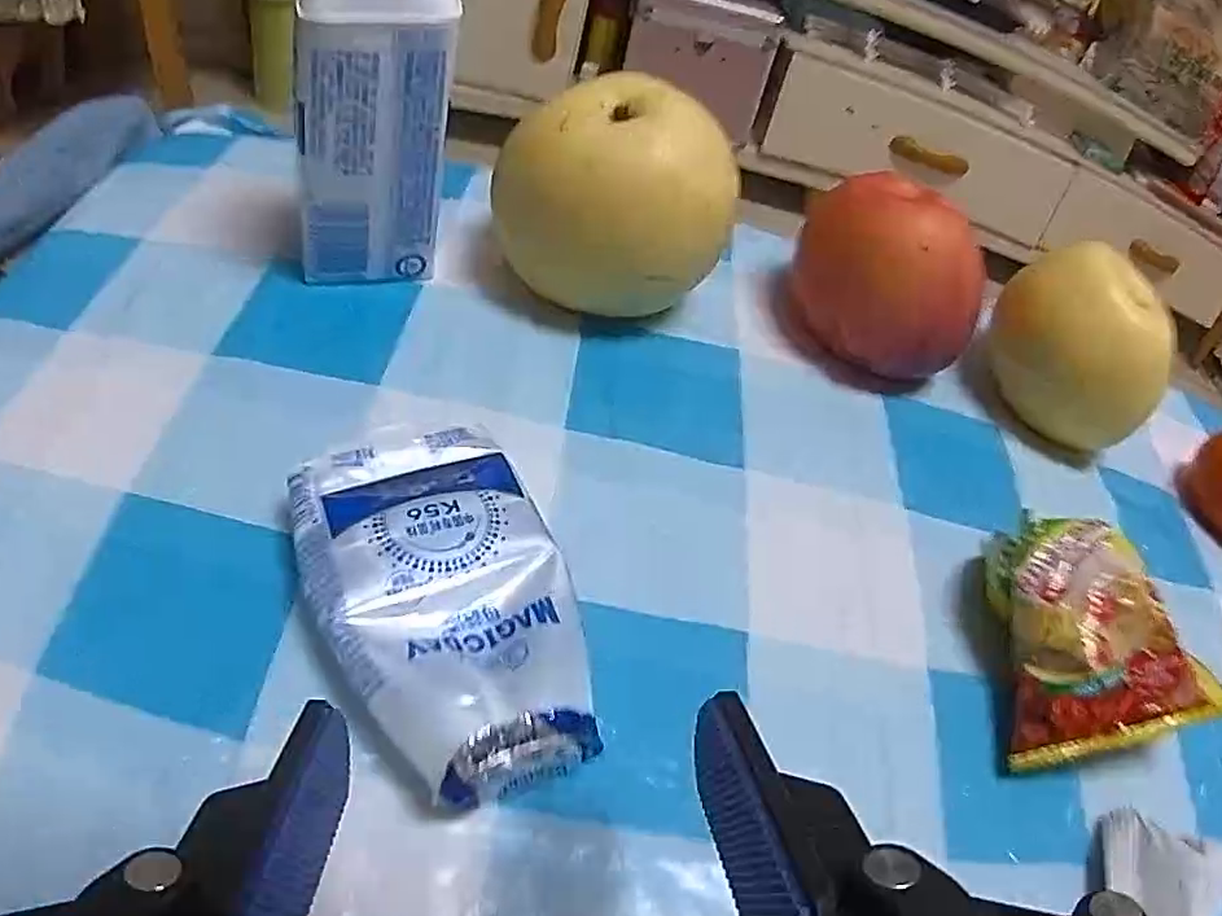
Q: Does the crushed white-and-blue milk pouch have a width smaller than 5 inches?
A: yes
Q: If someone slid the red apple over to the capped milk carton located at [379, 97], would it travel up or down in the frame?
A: up
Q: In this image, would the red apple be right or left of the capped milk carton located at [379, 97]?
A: right
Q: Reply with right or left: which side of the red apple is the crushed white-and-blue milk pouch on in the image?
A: left
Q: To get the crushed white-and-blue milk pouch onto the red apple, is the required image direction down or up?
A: up
